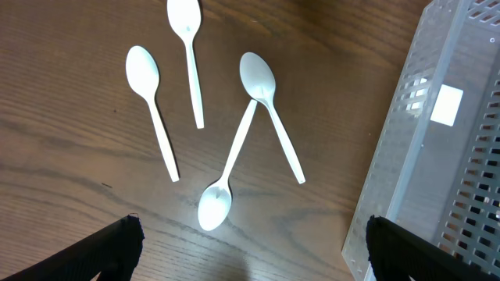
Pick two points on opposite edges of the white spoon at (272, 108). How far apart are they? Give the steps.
Physical size ≈ 14.4 cm
Endpoints: (245, 54), (299, 162)
Apparent size = √((299 - 245)² + (162 - 54)²) = 121 px
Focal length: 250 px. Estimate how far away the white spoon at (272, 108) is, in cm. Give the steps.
Distance from the camera = focal length × physical size / apparent size = 250 × 14.4 / 121 = 29.8 cm
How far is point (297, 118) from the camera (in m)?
0.30
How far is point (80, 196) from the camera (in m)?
0.31
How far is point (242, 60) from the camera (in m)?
0.30
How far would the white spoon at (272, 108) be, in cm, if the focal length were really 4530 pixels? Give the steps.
Distance from the camera = focal length × physical size / apparent size = 4530 × 14.4 / 121 = 539.1 cm
